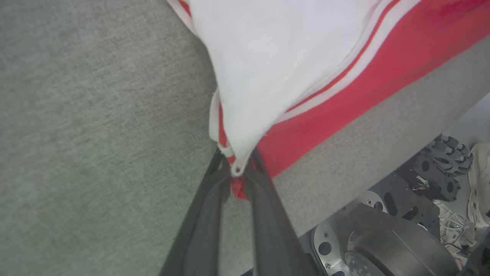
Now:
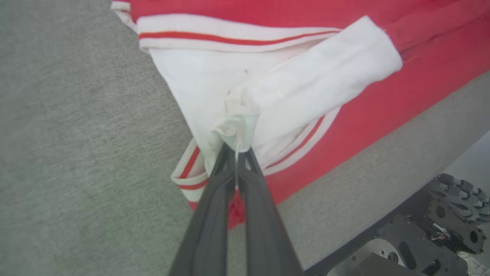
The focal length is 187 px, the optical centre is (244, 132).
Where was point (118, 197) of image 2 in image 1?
[118, 170]
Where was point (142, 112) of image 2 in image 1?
[134, 63]
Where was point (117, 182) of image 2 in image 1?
[115, 152]
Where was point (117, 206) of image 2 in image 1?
[118, 180]
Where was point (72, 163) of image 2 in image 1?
[53, 132]
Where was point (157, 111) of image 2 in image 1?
[154, 61]
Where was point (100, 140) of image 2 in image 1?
[84, 101]
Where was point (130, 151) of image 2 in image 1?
[125, 115]
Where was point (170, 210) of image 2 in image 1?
[182, 180]
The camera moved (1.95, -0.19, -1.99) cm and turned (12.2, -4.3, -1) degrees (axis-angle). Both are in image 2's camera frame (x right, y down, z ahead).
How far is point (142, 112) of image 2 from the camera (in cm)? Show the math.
Same point in image 1: (134, 63)
Lens distortion: small
Without the rotation = (134, 63) rotated by (-12.2, 4.3, 1) degrees = (158, 106)
Shift in x = 158 - 142 = 16 px
Pixels from centre = 158 - 244 = -86 px
Depth = (focal length × move right - pixels from centre × move ahead) / shift = (187 × 1.95 - (-86) × (-1.99)) / 16 = (364.65 - 171.14) / 16 = 193.51 / 16 = 12.1 cm
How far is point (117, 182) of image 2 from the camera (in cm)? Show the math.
Same point in image 1: (115, 152)
Lens distortion: small
Without the rotation = (115, 152) rotated by (-12.2, 4.3, 1) degrees = (129, 190)
Shift in x = 129 - 117 = 12 px
Pixels from centre = 129 - 244 = -115 px
Depth = (focal length × move right - pixels from centre × move ahead) / shift = (187 × 1.95 - (-115) × (-1.99)) / 12 = (364.65 - 228.85) / 12 = 135.8 / 12 = 11.3 cm
